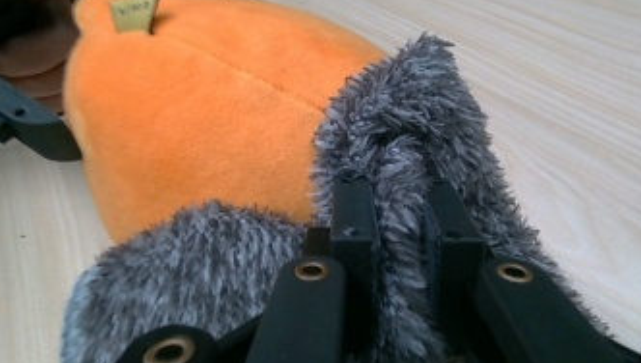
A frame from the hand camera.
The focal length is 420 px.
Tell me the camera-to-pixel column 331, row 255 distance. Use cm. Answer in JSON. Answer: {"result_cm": 7.4}
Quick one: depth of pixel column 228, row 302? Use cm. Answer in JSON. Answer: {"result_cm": 9.1}
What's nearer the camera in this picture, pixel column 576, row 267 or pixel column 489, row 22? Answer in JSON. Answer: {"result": "pixel column 576, row 267"}
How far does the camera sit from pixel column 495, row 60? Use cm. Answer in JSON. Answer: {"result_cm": 25.1}
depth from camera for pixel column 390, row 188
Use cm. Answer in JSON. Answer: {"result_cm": 9.1}
